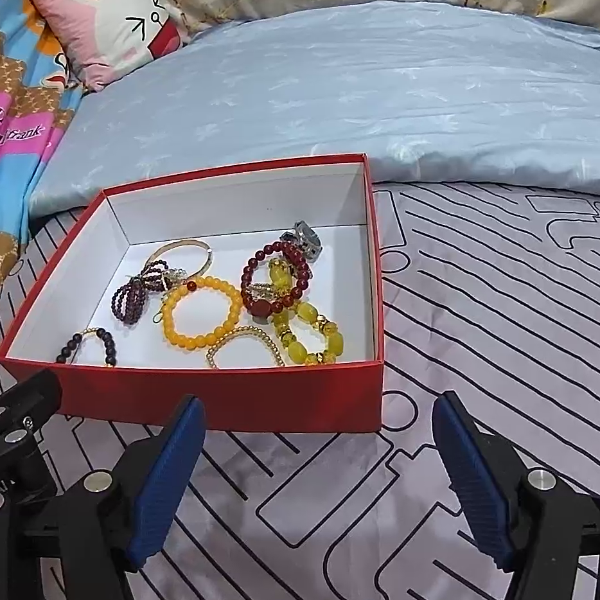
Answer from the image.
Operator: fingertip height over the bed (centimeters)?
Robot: 8.2cm
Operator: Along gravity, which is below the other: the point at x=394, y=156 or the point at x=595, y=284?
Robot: The point at x=595, y=284
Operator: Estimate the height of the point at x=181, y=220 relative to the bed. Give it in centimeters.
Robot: 1.9cm
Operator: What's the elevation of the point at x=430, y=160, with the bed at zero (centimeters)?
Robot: 2.5cm
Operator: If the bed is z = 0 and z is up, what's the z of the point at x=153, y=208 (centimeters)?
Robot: 3.5cm
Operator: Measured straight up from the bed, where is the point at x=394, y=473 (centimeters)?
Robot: 0.0cm
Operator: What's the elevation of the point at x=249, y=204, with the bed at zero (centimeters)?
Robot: 2.7cm
